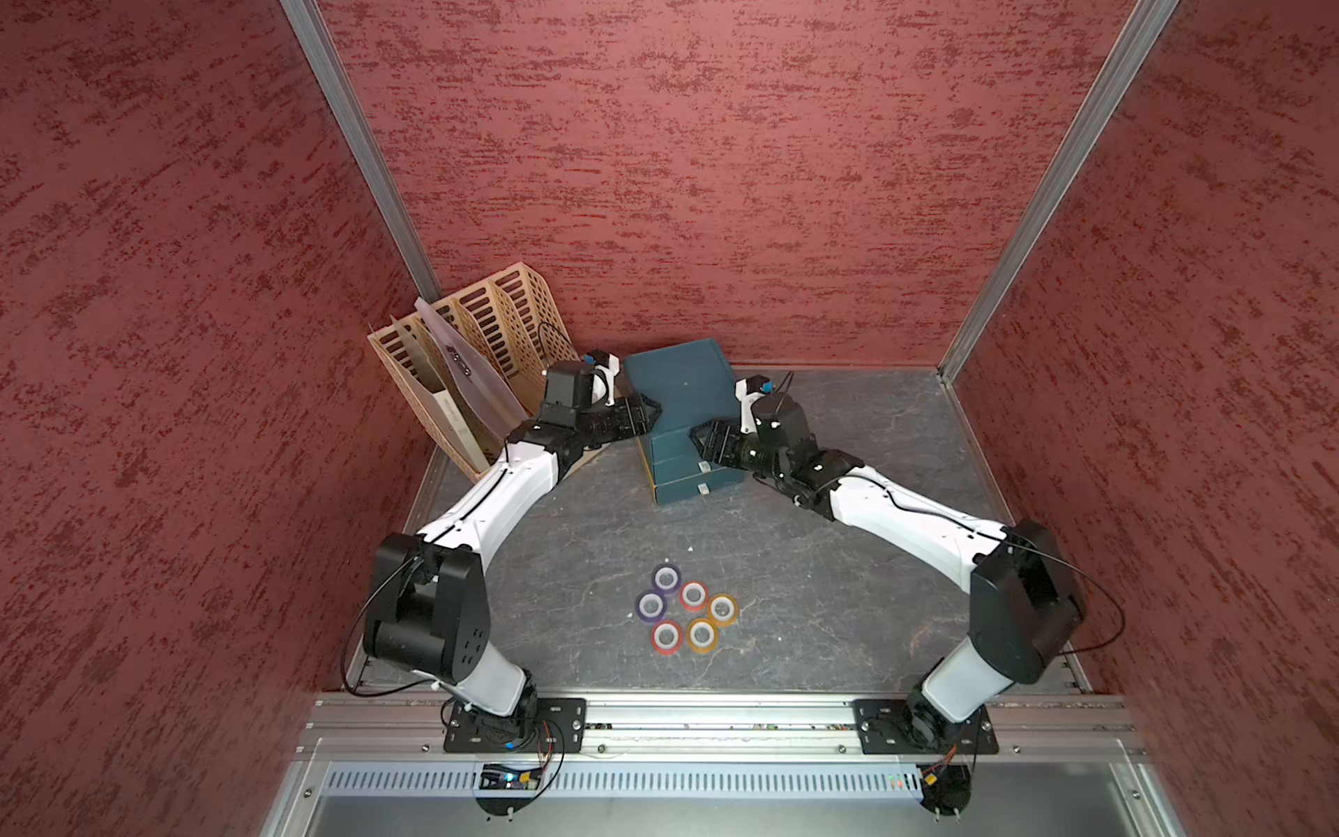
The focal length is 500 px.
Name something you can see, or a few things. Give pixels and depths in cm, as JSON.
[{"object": "aluminium front rail", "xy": [683, 730], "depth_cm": 76.8}, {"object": "white beige paper folder", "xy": [435, 384], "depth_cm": 78.6}]
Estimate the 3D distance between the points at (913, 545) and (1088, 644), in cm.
58.2
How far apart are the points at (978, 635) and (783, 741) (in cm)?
39.8
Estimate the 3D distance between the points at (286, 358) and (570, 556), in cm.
53.6
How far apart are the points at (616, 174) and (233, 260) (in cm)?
56.9
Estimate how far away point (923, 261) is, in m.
1.045
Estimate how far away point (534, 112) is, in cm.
82.6
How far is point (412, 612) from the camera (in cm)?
46.8
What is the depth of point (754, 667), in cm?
81.2
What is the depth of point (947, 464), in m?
1.065
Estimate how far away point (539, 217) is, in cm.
97.2
